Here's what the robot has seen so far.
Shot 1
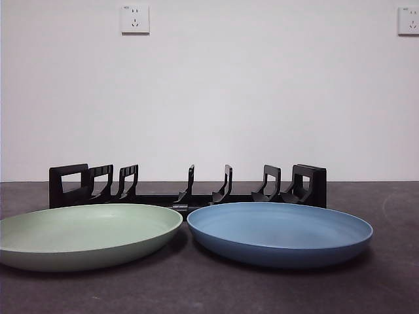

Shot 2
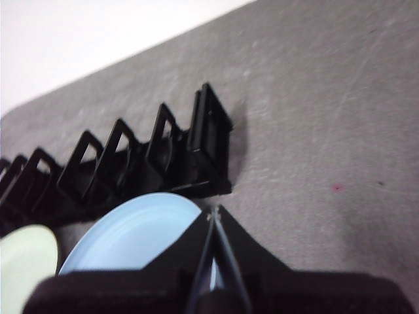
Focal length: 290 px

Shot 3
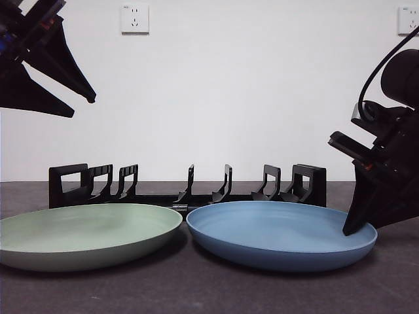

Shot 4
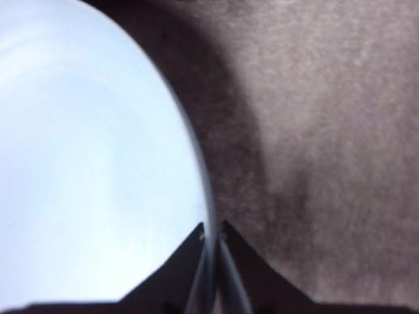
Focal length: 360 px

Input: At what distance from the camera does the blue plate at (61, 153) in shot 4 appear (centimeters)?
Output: 17.3 centimetres
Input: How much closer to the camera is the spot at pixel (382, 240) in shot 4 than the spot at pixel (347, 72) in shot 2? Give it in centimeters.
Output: 26.2 centimetres
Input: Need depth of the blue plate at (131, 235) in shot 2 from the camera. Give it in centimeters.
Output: 35.5 centimetres
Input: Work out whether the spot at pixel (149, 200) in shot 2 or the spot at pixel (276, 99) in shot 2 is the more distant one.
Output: The spot at pixel (276, 99) in shot 2
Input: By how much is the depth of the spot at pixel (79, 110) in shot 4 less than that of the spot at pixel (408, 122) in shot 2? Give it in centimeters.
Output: 12.9 centimetres
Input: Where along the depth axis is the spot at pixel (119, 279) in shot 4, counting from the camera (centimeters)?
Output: 15.7 centimetres
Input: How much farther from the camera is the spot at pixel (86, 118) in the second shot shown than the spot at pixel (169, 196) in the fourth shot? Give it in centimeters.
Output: 50.4 centimetres
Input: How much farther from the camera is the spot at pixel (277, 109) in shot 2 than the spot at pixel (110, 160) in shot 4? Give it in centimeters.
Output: 23.6 centimetres
